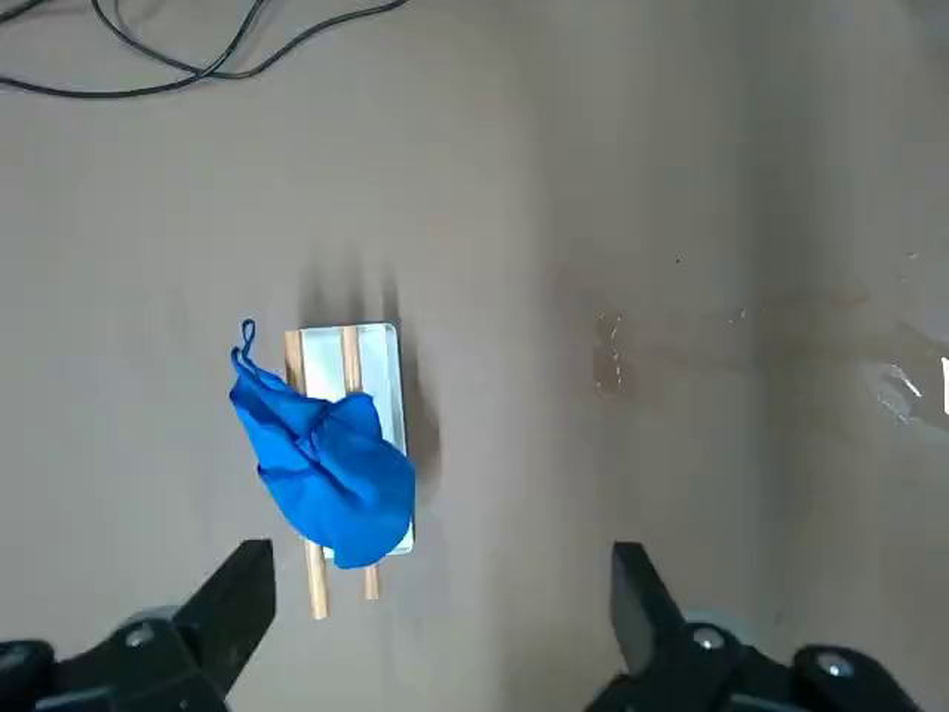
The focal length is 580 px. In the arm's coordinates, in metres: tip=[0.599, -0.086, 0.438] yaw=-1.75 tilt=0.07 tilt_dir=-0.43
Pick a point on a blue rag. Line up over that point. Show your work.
Blue rag: at (328, 469)
Spot straight below the gripper: (468, 390)
Gap right in the image ≈ -0.106 m
Gap up in the image ≈ -0.045 m
Image right, in the arm's axes = (cos(yaw), sin(yaw)) = (cos(-1.75), sin(-1.75)) = (-0.178, -0.984)
Image up, in the arm's axes = (-sin(yaw), cos(yaw)) = (0.984, -0.178)
Move = gap right × image right + gap up × image up = -0.106 × (-0.178, -0.984) + (-0.045) × (0.984, -0.178) = (-0.025, 0.112) m
Goal = tip + move = (0.599, -0.086) + (-0.025, 0.112) = (0.574, 0.026) m
Distance to move = √((-0.025)² + 0.112²) = 0.115 m
Lined up already (within 0.02 m)? 0.115 ≥ 0.02, so no
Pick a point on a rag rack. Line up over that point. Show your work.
Rag rack: at (372, 347)
Spot straight below the gripper: (468, 390)
Gap right in the image ≈ -0.096 m
Gap up in the image ≈ 0.045 m
Image right, in the arm's axes = (cos(yaw), sin(yaw)) = (cos(-1.75), sin(-1.75)) = (-0.178, -0.984)
Image up, in the arm's axes = (-sin(yaw), cos(yaw)) = (0.984, -0.178)
Move = gap right × image right + gap up × image up = -0.096 × (-0.178, -0.984) + 0.045 × (0.984, -0.178) = (0.061, 0.086) m
Goal = tip + move = (0.599, -0.086) + (0.061, 0.086) = (0.660, 0.000) m
Distance to move = √(0.061² + 0.086²) = 0.105 m
Lined up already (within 0.02 m)? 0.105 ≥ 0.02, so no
